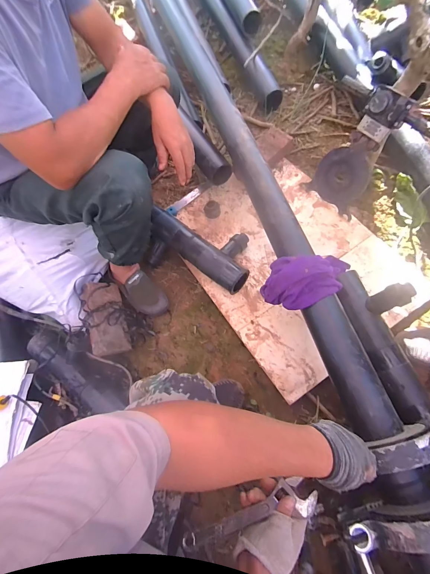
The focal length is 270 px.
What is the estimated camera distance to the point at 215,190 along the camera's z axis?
3.438ft

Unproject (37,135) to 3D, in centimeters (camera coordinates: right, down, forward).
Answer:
(-29.2, -24.9, 45.1)

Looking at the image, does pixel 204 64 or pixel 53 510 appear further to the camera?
pixel 204 64

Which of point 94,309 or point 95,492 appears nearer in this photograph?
point 95,492

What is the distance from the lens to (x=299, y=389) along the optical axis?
76.5cm

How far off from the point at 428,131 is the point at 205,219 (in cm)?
68.0

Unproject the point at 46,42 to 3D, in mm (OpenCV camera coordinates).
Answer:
(-333, -483, 542)

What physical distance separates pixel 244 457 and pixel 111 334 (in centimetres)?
66.1

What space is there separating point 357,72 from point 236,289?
903mm

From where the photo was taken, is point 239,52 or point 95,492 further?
point 239,52

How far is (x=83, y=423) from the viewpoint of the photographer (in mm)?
263

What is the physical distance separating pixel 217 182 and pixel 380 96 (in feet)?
1.708

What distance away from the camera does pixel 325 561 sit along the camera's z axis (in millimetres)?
684

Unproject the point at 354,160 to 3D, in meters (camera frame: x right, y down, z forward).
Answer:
(0.417, -0.377, 0.819)

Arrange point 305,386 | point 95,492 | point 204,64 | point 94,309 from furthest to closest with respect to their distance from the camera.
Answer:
point 204,64 → point 94,309 → point 305,386 → point 95,492

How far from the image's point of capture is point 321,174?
0.901 metres

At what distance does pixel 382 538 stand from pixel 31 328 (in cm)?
106.7

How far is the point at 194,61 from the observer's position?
1029 millimetres

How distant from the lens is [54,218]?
0.662 metres

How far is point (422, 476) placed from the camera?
49.3 centimetres

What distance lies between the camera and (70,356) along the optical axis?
2.776 feet

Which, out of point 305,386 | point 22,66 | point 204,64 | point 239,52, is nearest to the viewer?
point 22,66

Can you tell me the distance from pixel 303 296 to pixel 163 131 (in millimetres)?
492
